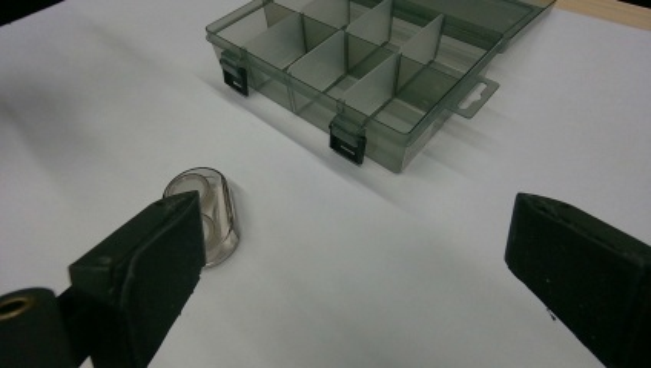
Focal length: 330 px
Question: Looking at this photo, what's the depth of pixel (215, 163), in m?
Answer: 0.241 metres

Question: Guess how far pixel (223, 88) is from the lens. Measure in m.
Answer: 0.289 metres

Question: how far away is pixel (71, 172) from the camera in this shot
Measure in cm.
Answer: 24.4 centimetres

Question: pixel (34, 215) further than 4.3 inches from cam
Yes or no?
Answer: yes

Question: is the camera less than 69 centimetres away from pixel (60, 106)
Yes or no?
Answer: yes

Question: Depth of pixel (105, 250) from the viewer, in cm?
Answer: 6.0 centimetres

